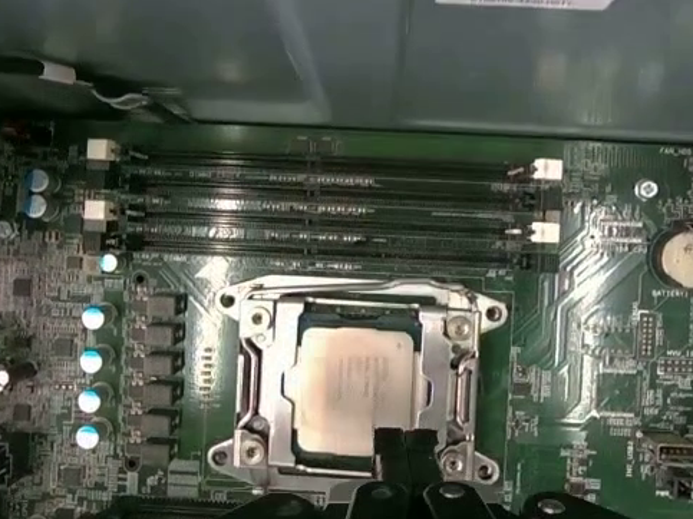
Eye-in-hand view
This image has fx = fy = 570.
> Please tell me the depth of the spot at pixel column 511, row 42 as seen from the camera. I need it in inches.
5 in.
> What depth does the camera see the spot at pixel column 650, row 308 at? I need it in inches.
8 in.
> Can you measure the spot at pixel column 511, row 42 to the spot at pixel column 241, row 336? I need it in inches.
5 in.
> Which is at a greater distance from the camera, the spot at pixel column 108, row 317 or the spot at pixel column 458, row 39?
The spot at pixel column 108, row 317.
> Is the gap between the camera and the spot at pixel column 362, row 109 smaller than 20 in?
Yes.
